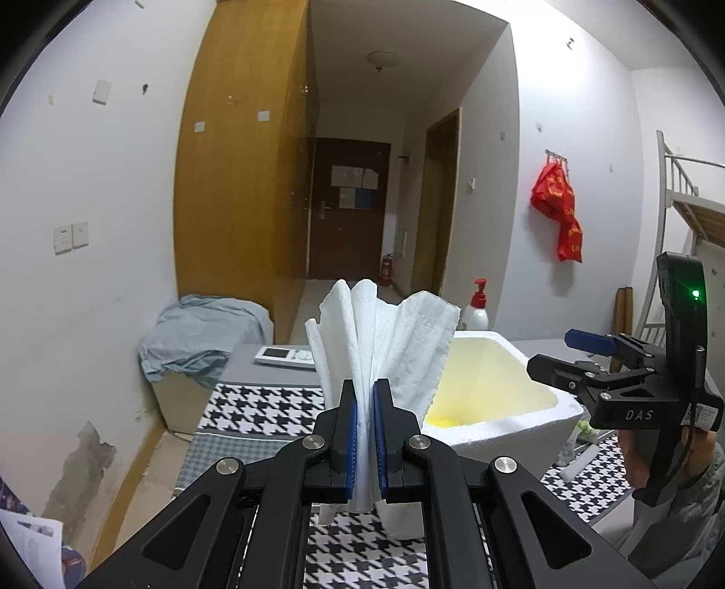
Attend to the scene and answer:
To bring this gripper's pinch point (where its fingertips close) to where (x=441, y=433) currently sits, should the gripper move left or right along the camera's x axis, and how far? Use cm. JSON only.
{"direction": "right", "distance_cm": 5.1}

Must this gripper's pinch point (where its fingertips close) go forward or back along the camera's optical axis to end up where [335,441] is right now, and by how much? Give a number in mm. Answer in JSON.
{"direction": "back", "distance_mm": 51}

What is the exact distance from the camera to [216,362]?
0.99 metres

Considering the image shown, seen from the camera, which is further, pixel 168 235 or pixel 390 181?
pixel 390 181

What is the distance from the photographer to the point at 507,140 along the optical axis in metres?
1.27

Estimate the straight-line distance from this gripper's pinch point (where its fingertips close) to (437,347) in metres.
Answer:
0.05

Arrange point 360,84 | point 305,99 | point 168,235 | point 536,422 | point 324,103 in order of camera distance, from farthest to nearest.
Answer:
point 324,103
point 360,84
point 305,99
point 168,235
point 536,422

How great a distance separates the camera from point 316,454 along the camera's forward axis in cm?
7.3

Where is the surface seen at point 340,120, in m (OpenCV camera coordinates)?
(-0.347, -2.740, 3.222)

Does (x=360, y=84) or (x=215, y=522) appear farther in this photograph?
(x=360, y=84)

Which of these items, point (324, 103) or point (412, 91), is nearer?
point (412, 91)

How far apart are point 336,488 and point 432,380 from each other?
0.292 feet

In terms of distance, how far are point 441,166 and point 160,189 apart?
2.55 meters

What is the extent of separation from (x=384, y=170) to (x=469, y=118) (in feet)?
6.77

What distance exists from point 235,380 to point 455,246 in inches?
78.42

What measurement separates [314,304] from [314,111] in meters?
2.27

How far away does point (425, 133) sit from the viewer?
256.5 centimetres

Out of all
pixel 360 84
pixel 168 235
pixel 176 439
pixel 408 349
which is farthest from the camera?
pixel 360 84

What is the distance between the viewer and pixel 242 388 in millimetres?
440

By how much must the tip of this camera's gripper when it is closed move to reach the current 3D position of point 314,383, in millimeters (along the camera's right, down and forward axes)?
(-90, 86, 353)

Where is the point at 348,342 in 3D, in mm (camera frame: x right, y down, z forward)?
(-8, 13, 130)

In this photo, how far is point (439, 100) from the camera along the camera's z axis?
2122 millimetres

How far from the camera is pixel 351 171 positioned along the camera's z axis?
353.3cm

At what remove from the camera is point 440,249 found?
256.7cm

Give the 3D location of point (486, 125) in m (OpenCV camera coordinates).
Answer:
(0.832, -1.302, 1.448)

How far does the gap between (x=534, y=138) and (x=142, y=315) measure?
7.408 ft

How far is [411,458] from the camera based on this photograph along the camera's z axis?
7.4 centimetres
